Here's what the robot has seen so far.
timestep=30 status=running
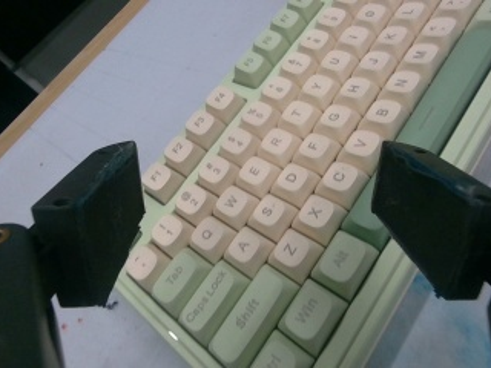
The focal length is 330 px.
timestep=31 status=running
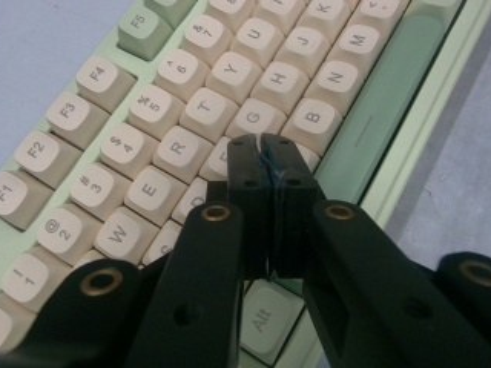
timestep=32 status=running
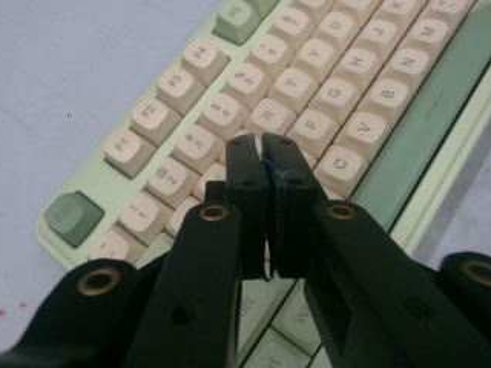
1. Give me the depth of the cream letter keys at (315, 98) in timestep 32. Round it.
The camera is 0.15 metres from the cream letter keys at (315, 98) in timestep 32.
